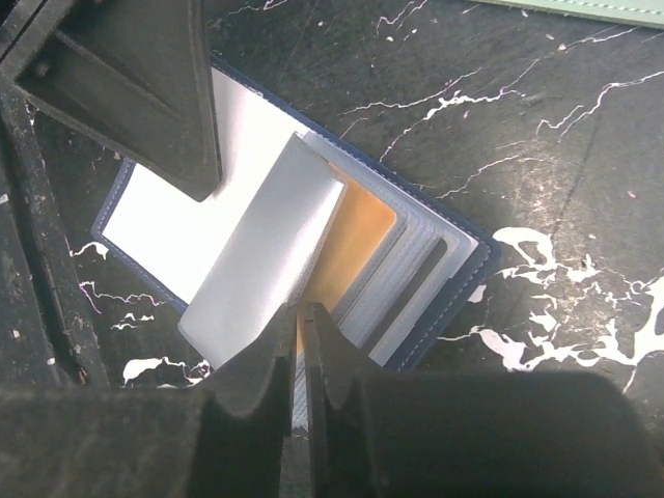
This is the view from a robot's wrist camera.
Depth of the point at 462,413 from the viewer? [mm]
33 millimeters
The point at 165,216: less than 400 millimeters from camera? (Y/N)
Y
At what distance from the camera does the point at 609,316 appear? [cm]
15.8 centimeters
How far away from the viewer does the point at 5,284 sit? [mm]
247 millimeters
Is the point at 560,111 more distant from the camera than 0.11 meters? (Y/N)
Y
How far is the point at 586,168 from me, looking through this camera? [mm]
157 millimeters
